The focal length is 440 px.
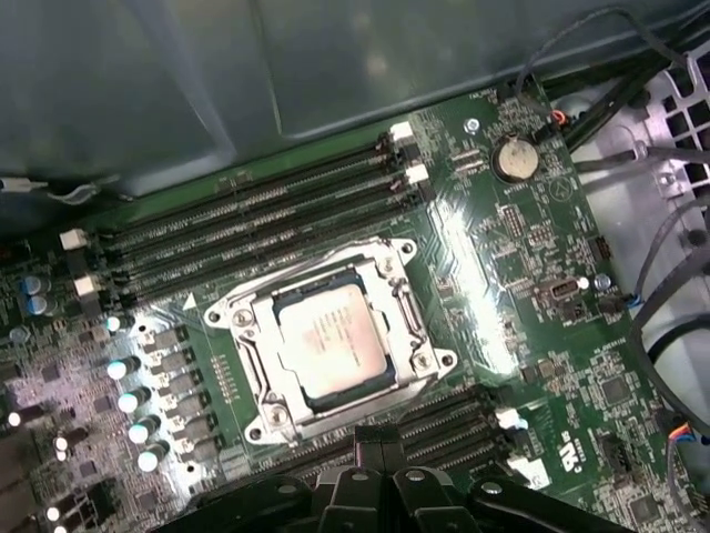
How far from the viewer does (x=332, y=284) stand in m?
0.202

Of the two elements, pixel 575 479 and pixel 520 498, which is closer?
pixel 520 498

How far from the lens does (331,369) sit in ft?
0.639

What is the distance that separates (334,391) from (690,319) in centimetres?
19.5

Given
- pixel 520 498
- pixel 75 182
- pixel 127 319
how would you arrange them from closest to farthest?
pixel 520 498
pixel 75 182
pixel 127 319

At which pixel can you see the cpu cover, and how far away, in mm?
[253, 329], 198 mm

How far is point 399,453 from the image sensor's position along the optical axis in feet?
0.437

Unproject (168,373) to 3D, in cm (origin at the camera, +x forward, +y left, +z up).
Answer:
(19.5, 8.2, -4.6)

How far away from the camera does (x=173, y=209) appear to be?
0.650 ft

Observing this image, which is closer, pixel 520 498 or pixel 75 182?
pixel 520 498

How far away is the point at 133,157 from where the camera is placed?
0.562 ft

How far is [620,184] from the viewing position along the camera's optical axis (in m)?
0.237

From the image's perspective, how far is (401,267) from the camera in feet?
0.669

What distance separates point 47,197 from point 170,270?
2.15 inches

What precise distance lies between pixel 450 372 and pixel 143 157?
16.3 cm

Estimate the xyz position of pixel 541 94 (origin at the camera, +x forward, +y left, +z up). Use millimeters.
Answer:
(221, -96, 89)

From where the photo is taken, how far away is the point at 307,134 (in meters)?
0.202

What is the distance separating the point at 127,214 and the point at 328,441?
5.40 inches
